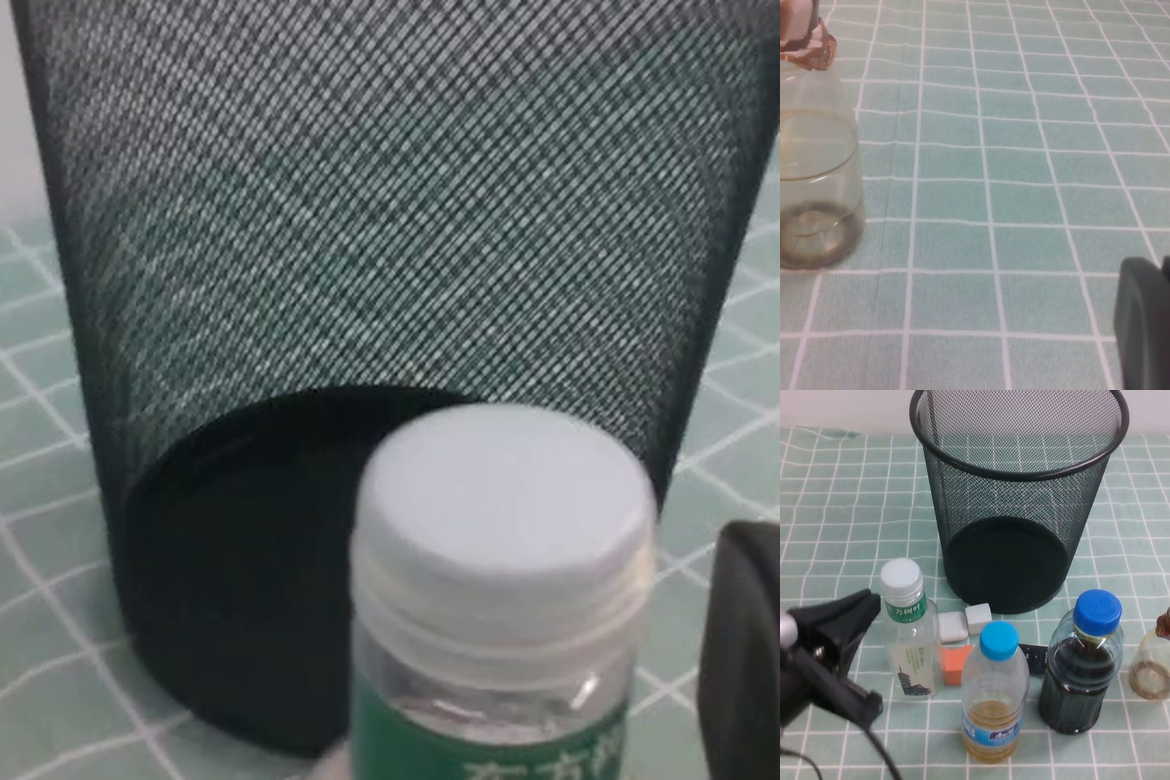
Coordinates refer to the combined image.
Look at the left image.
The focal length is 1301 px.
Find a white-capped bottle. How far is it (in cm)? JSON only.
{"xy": [501, 651], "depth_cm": 16.2}
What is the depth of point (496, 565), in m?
0.16
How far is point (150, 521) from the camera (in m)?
0.37
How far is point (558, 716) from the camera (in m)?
0.17
